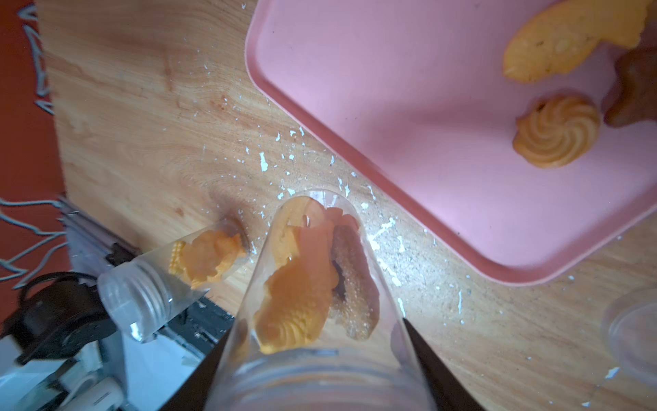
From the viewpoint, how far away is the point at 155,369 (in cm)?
49.8

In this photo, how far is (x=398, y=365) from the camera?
0.07m

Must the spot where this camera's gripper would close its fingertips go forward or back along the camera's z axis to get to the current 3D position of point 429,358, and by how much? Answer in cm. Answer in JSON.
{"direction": "back", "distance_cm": 2.4}

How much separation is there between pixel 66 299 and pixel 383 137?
44.9 centimetres

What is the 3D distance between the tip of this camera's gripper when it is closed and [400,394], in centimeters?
4.0

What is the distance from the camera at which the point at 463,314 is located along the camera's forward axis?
0.20 m

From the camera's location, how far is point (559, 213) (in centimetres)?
16.0

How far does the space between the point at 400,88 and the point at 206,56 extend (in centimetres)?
21.6

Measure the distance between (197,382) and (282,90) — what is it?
0.22 metres

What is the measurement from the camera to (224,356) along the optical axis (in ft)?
0.24

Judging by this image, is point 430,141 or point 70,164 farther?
point 70,164

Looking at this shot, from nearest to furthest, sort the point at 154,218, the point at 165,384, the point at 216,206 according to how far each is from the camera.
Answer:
the point at 216,206, the point at 154,218, the point at 165,384

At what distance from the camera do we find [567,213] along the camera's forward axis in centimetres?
15.8

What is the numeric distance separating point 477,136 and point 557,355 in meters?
0.17

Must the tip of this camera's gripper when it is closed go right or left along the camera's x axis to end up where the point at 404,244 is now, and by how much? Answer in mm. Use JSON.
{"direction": "right", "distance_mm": 76}

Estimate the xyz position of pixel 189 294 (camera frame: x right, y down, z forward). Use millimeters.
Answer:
(-132, 88, 229)

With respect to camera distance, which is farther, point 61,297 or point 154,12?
point 61,297

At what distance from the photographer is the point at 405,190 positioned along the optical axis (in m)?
0.20

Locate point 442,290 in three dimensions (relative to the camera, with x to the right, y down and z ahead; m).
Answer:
(0.109, 0.076, 0.207)

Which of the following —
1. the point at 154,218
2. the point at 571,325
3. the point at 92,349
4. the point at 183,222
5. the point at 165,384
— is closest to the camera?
the point at 571,325

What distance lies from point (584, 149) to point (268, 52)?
250 mm

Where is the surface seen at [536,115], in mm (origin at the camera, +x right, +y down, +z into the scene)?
(139, -51, 148)

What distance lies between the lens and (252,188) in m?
0.27

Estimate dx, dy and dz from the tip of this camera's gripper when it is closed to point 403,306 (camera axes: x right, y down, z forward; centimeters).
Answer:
(8.0, 4.7, 13.1)

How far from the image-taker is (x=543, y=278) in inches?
6.37

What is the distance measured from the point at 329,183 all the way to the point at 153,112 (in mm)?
269

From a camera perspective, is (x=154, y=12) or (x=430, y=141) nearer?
(x=430, y=141)
